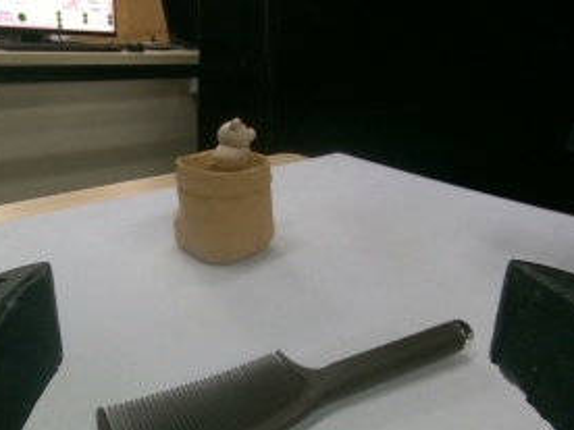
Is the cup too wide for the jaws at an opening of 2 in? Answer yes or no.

Yes

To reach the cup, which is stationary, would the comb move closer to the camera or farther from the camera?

farther

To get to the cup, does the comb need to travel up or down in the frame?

up

